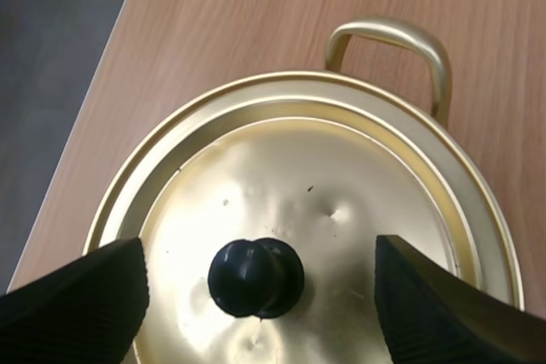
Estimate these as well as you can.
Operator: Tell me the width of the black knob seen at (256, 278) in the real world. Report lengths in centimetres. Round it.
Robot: Something like 2 cm.
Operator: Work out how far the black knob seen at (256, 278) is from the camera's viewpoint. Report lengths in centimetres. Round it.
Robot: It's about 12 cm away.
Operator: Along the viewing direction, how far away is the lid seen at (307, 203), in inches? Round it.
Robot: Maybe 6 in.
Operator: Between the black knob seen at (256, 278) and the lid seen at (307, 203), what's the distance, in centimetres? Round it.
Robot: Close to 4 cm.
